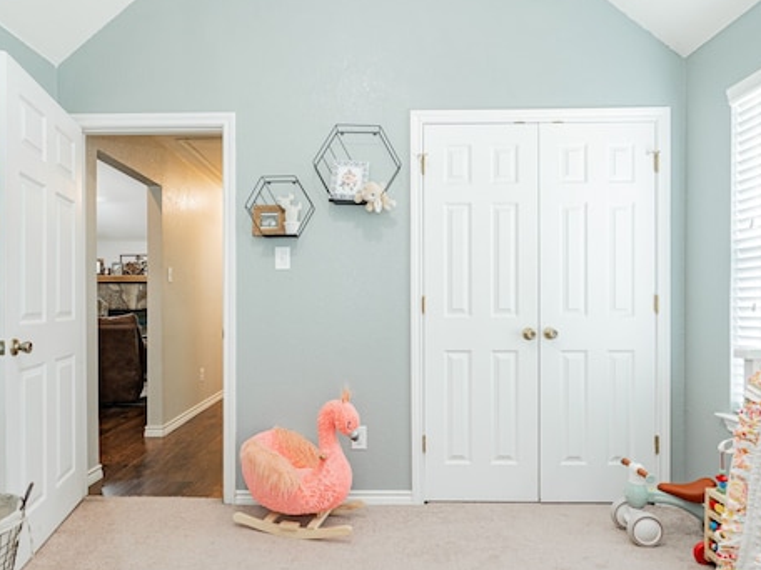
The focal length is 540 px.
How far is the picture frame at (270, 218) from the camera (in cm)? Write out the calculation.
Edges: (251, 220), (285, 220)
True size ≈ 16.9 cm
Apparent size = 285 - 251 = 34 px
Distance from the camera = focal length × true size / apparent size = 540 × 16.9 / 34 = 268.4 cm
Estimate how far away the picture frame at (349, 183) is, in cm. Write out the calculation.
Edges: (349, 160), (349, 201)
True size ≈ 20.2 cm
Apparent size = 201 - 160 = 41 px
Distance from the camera = focal length × true size / apparent size = 540 × 20.2 / 41 = 266.0 cm
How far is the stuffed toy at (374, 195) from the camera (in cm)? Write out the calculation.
Edges: (359, 188), (392, 209)
True size ≈ 19.0 cm
Apparent size = √((392 - 359)² + (209 - 188)²) = 39 px
Distance from the camera = focal length × true size / apparent size = 540 × 19.0 / 39 = 263.1 cm
